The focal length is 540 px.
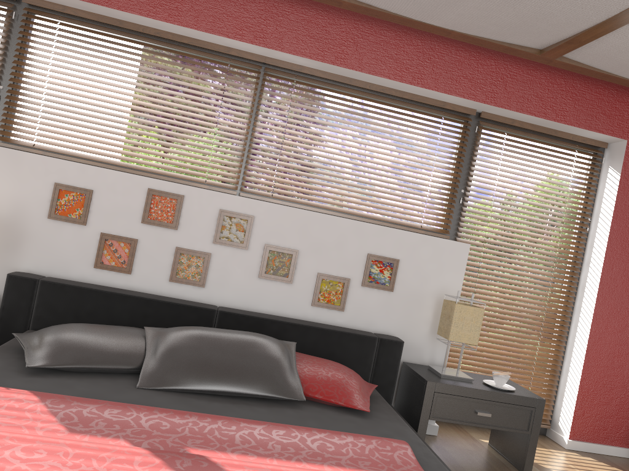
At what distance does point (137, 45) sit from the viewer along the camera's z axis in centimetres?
334

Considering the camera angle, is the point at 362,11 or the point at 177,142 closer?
the point at 362,11

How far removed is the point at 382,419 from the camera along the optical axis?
2.43 metres

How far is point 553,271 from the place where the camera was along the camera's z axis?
3763mm

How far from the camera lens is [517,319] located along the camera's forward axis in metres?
3.74

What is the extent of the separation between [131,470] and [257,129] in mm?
2380

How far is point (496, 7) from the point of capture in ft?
8.69

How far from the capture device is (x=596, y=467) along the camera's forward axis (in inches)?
133

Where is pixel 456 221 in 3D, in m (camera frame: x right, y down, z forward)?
(0.96, -0.10, 3.68)

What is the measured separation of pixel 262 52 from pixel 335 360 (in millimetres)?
1891

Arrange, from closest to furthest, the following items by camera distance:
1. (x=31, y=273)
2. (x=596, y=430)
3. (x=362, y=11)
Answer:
(x=31, y=273) < (x=362, y=11) < (x=596, y=430)

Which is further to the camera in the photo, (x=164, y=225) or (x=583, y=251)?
(x=583, y=251)

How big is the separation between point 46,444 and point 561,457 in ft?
10.2

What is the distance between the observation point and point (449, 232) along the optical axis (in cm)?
364

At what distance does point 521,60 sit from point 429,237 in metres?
1.31

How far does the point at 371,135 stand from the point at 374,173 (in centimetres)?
25

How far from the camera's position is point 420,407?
114 inches

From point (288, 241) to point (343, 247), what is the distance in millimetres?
329

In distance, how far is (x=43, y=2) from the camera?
10.4 ft

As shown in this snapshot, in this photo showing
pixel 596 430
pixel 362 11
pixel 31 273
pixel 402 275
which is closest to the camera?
pixel 31 273

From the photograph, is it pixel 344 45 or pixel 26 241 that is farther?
pixel 344 45

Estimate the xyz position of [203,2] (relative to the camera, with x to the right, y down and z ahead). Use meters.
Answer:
(-0.64, -1.36, 3.17)

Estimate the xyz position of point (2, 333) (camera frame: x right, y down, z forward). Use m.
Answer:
(-1.59, 0.50, 2.77)
